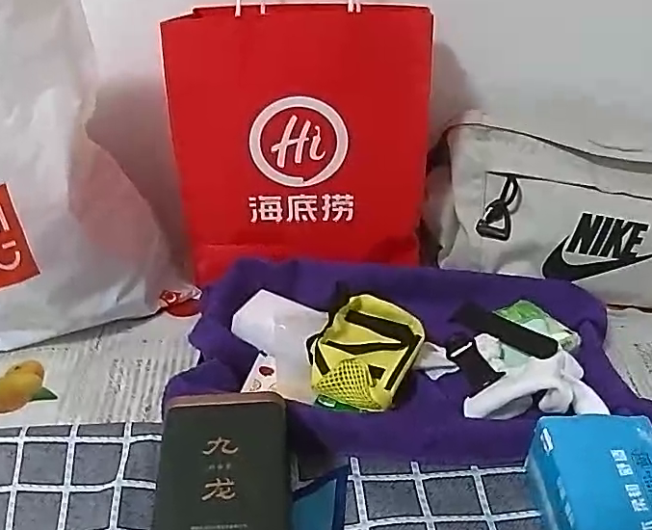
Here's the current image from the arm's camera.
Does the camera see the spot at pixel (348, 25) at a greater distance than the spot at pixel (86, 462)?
yes

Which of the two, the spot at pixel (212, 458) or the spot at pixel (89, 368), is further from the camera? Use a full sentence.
Of the spot at pixel (212, 458) and the spot at pixel (89, 368), the one farther from the camera is the spot at pixel (89, 368).

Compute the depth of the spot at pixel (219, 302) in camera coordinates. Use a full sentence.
The camera is separated from the spot at pixel (219, 302) by 51.6 cm.

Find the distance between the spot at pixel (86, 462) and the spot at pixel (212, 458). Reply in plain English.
Straight-line distance, the spot at pixel (86, 462) to the spot at pixel (212, 458): 12.5 cm.

